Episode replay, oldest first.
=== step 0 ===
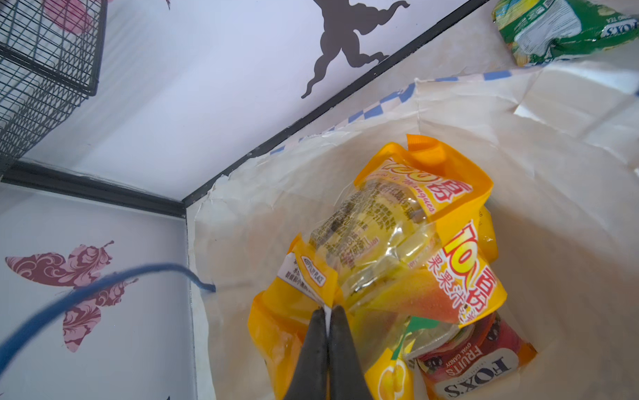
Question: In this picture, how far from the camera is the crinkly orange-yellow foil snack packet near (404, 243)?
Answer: 0.112 m

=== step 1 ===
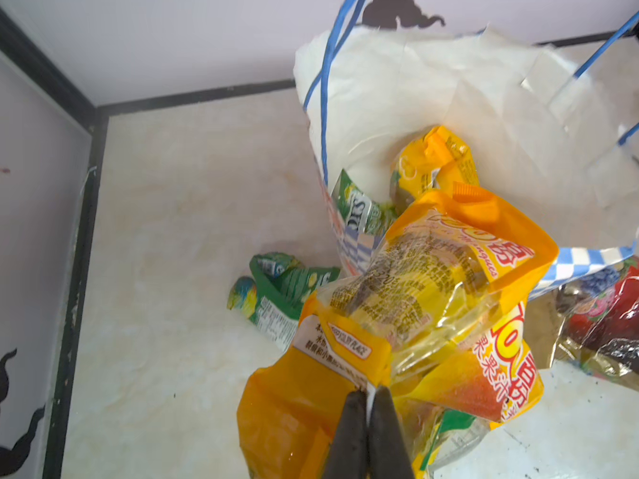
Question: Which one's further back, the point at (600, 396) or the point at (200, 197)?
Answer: the point at (200, 197)

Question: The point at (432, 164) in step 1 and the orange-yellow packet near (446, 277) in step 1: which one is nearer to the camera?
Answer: the orange-yellow packet near (446, 277) in step 1

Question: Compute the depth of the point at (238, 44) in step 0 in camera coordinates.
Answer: 0.374 m

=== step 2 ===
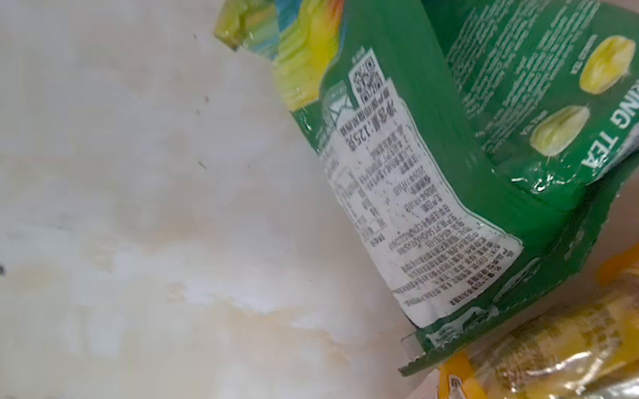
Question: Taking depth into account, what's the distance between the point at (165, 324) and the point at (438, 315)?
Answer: 0.112 m

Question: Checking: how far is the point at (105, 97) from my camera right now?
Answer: 0.226 m

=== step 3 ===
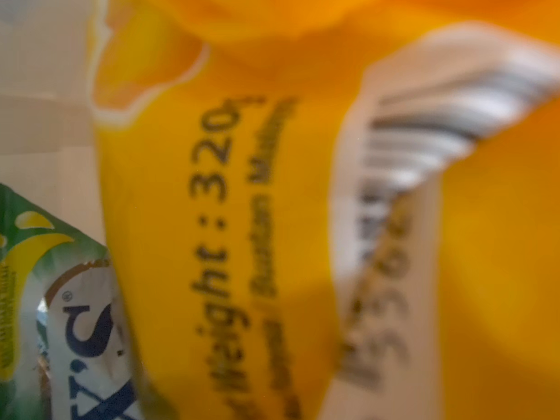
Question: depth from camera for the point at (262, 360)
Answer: 0.092 m

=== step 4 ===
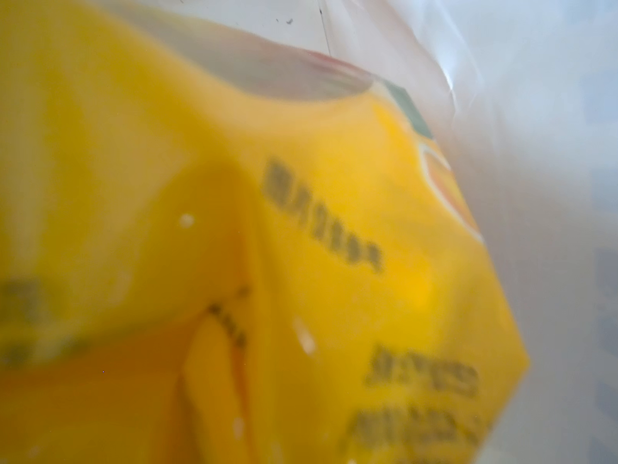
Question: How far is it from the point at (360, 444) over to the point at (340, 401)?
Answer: 0.021 m

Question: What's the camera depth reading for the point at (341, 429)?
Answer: 0.048 m

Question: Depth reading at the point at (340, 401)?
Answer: 0.048 m

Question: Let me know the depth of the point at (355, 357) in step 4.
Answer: 0.052 m

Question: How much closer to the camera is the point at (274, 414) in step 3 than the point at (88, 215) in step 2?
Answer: 0.133 m

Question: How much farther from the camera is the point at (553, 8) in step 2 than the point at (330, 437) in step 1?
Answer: 0.043 m

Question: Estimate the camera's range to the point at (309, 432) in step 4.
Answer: 0.061 m

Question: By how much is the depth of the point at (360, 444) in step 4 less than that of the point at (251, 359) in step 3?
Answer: 0.032 m

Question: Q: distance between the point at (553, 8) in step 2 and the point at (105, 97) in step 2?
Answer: 0.163 m

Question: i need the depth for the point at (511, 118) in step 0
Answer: 0.150 m

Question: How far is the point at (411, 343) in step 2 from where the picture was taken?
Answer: 0.187 m

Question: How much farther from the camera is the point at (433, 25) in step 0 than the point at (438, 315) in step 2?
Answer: 0.304 m

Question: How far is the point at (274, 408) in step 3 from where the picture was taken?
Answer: 0.092 m

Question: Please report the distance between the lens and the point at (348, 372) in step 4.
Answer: 0.051 m

